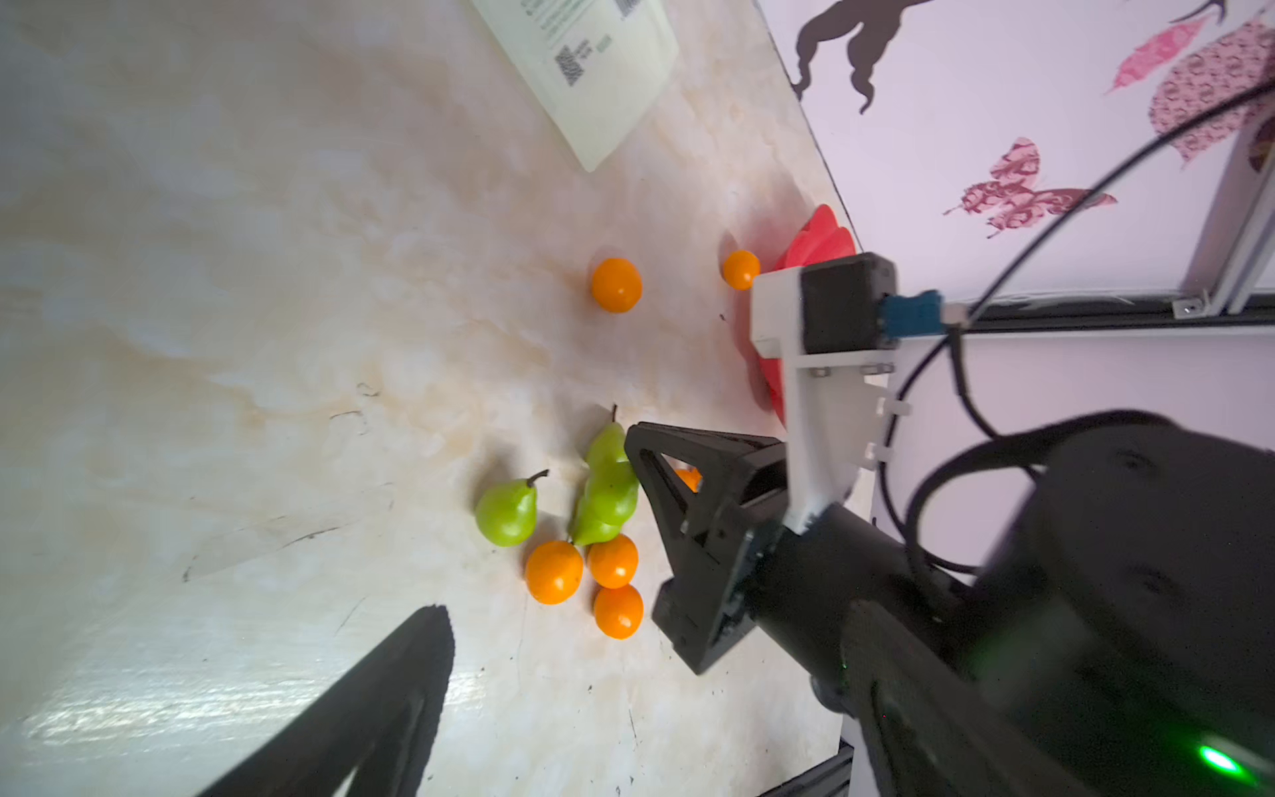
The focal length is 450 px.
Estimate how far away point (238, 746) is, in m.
0.17
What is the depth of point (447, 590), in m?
0.23
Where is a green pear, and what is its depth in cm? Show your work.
Location: (507, 505)
Edge pixels: (480, 497), (536, 511)
Size in pixels = √((536 - 480)² + (511 - 497)²) = 58 px
Physical size ≈ 2.9 cm
Distance from the camera = focal length × physical size / size in pixels = 450 × 2.9 / 58 = 22.5 cm
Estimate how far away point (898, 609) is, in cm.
14.2
